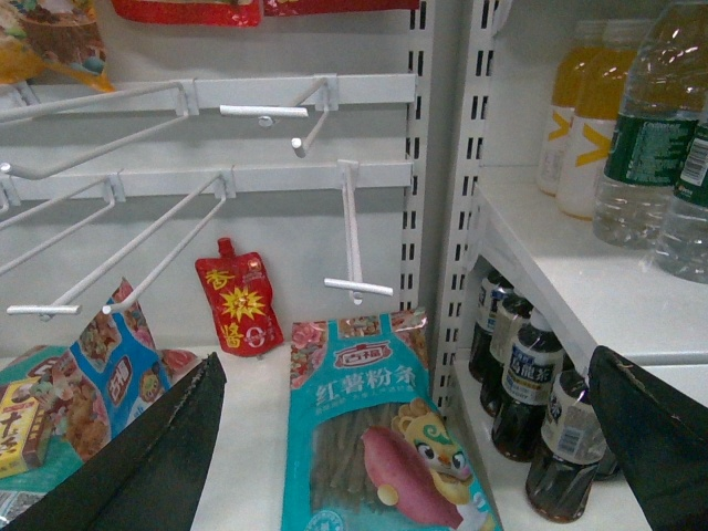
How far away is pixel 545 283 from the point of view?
361mm

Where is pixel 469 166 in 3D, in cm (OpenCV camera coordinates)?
(13.5, -14.3, 56.5)

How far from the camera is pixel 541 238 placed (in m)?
0.423

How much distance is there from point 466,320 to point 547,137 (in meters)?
0.299

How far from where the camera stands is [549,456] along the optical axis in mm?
444

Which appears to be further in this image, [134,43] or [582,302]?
[134,43]

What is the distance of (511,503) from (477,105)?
463mm

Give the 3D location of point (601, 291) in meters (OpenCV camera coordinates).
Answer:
(0.185, 0.010, 0.343)

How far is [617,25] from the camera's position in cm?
38.7

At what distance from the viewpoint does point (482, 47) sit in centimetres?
49.2

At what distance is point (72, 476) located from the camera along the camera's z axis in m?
0.066

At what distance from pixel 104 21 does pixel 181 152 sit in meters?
0.141

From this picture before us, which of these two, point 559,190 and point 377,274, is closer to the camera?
point 559,190

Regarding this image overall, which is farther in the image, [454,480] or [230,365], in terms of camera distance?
[230,365]

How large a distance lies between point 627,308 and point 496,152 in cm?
29.5

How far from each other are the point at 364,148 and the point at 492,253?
0.196 metres

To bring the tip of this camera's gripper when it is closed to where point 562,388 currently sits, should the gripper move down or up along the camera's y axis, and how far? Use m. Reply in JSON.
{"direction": "down", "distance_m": 0.081}

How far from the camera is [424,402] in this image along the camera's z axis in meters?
0.502

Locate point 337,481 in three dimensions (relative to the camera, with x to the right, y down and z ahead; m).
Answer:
(-0.025, 0.199, 0.430)

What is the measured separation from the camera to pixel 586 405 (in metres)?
0.393

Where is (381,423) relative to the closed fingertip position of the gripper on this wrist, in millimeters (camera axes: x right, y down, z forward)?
(10, 133, 374)

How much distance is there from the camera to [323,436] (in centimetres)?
48.6

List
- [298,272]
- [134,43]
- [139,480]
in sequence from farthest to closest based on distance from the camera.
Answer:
1. [298,272]
2. [134,43]
3. [139,480]

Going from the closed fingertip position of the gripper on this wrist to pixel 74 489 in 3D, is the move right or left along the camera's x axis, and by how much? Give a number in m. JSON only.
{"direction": "left", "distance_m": 0.050}

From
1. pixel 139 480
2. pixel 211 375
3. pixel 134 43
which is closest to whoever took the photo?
pixel 139 480

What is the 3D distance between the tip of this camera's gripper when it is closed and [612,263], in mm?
349

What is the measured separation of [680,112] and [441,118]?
27.2cm
